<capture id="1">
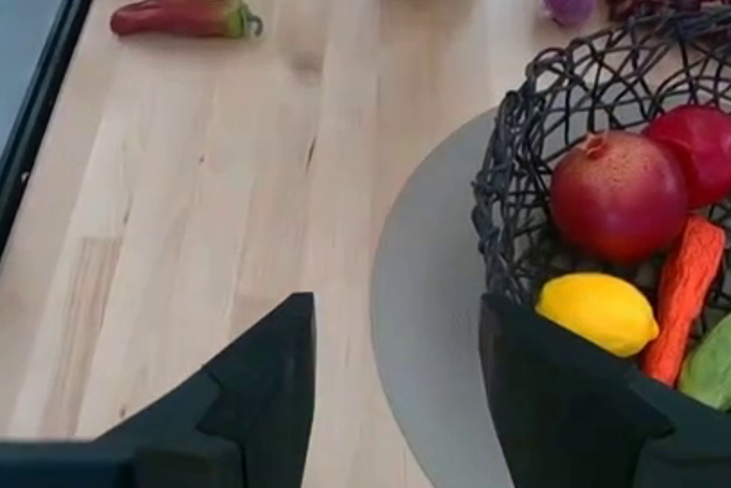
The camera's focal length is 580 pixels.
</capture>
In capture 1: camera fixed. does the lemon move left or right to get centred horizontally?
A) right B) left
B

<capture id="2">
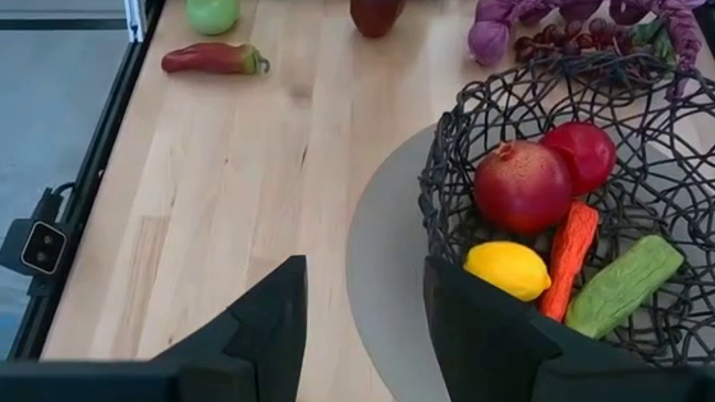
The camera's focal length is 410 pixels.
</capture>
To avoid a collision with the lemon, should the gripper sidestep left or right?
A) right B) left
B

